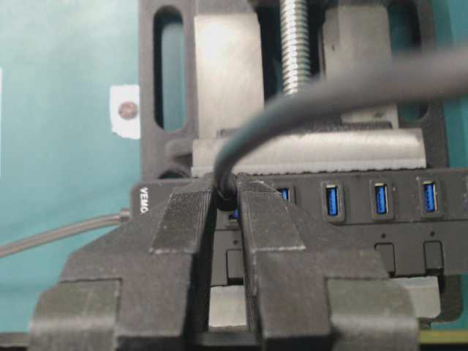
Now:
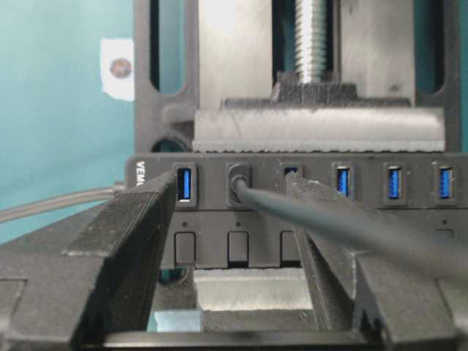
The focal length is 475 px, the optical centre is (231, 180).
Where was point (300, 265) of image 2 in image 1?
hidden
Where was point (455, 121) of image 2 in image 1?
[441, 144]
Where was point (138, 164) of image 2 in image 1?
[142, 190]
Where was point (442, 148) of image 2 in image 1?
[424, 165]
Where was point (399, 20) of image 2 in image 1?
[378, 53]
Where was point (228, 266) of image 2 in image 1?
[227, 283]
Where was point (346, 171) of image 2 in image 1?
[334, 189]
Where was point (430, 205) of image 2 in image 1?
[417, 218]
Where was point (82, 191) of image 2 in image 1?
[92, 219]
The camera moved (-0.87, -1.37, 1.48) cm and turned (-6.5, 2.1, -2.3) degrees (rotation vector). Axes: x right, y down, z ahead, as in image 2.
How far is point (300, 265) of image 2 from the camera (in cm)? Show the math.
Same point in image 1: hidden, so can't triangulate
Estimated depth ≈ 18.8 cm
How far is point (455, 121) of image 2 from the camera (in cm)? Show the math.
Same point in image 1: (441, 144)
Lens distortion: small
Corrected for the turn = (441, 144) rotated by (6.5, -2.1, 2.3) degrees = (426, 98)
Disparity in x = 426 − 455 = -29 px
Pixels from centre = 426 − 231 = 195 px
Depth = (focal length × move right − pixels from centre × move ahead) / disparity = (475 × (-0.87) − 195 × 1.48) / (-29) = (-413.25 − 288.6) / (-29) = -701.85 / (-29) = 24.2 cm
